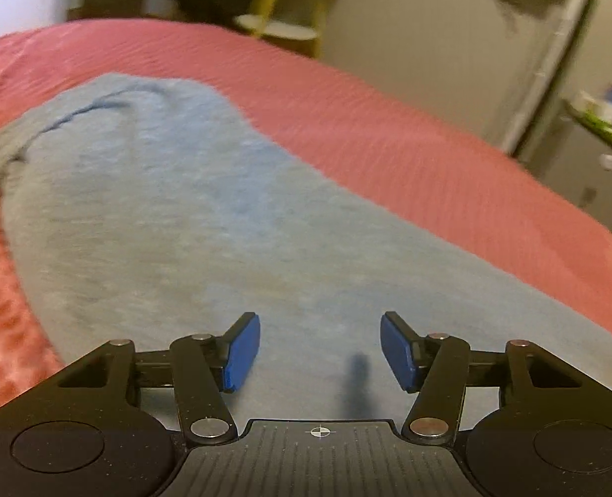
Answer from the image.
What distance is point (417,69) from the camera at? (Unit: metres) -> 1.650
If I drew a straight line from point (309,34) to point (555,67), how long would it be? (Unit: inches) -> 45.6
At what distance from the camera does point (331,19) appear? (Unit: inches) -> 66.6
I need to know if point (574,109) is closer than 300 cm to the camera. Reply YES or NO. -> YES
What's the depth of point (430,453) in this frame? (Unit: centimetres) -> 5.6
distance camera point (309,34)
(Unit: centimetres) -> 163.4
